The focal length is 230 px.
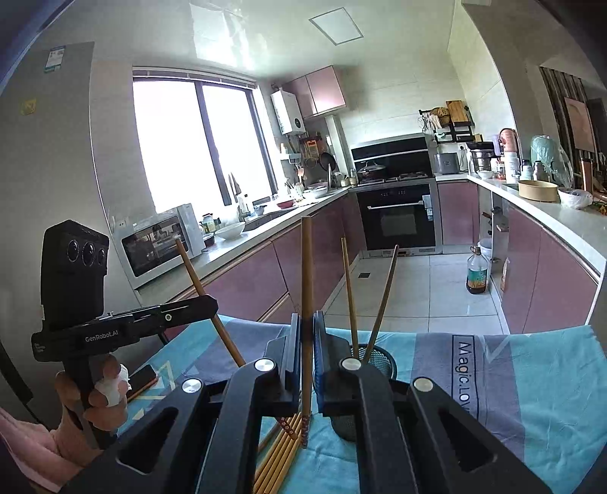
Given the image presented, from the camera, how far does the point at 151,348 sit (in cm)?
54.5

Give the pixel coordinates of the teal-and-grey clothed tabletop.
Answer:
(539,384)

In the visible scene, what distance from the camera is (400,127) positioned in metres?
2.164

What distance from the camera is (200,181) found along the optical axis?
1.550m

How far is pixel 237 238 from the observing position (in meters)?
1.162

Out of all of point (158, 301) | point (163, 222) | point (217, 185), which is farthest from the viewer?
point (217, 185)

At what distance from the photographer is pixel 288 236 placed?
4.433 feet

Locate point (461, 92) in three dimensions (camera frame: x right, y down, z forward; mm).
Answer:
(1733, -1897, 1614)

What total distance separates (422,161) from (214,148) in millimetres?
2048

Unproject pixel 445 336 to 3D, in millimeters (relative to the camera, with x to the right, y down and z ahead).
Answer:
(227, 118, 314)

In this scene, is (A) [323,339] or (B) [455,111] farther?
(B) [455,111]

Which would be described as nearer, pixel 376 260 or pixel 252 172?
pixel 252 172

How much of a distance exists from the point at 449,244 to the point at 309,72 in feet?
8.013

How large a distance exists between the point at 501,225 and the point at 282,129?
2.238 metres

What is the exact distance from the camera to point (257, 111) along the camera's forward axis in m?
2.064

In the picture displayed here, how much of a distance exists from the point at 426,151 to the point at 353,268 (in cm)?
152.9

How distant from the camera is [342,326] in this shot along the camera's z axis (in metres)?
1.576

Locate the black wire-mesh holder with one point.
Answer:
(381, 363)

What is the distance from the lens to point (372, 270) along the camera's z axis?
2.201 metres
